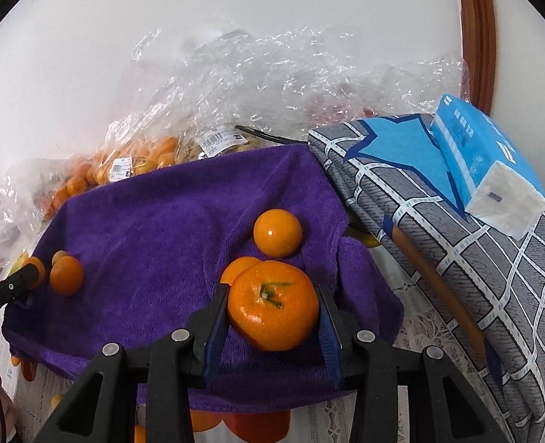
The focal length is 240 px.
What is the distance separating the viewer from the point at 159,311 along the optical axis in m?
0.148

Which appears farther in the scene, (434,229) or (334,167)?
(334,167)

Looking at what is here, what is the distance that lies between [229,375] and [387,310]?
3.71 inches

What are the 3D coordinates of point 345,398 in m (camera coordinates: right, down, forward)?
(0.040, 0.096, 0.099)

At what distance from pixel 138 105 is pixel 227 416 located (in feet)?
1.357

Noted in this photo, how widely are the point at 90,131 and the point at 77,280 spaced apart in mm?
328

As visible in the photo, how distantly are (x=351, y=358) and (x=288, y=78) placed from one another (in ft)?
1.118

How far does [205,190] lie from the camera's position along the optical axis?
0.776 feet

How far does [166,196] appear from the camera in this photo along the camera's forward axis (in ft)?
0.789

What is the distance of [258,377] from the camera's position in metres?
0.087

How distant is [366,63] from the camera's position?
305 millimetres

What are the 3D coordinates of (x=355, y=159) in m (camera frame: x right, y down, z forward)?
(0.063, -0.048, 0.169)

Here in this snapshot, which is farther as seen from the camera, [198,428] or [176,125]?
[176,125]

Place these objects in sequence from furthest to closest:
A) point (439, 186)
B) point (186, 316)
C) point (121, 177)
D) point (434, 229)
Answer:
1. point (121, 177)
2. point (439, 186)
3. point (186, 316)
4. point (434, 229)

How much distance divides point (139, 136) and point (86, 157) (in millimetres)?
157

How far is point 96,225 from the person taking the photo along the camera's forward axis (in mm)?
233

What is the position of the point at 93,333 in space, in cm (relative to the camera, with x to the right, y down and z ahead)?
(-14.4, 8.8, 13.5)

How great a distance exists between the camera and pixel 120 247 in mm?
200

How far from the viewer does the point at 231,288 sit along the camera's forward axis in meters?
0.108

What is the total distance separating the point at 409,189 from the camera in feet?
0.477

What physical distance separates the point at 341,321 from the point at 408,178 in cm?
13.0

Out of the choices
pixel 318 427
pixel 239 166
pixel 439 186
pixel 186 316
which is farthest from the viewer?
pixel 239 166

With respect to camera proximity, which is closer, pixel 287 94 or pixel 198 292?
pixel 198 292
